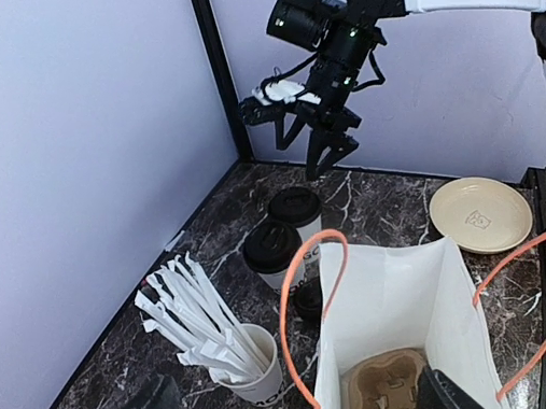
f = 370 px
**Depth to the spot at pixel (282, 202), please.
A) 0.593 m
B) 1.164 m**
A

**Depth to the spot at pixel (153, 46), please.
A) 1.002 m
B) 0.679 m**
B

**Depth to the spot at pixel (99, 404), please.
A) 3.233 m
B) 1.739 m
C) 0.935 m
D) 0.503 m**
D

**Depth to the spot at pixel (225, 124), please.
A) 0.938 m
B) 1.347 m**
A

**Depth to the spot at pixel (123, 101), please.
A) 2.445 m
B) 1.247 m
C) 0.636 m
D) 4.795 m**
C

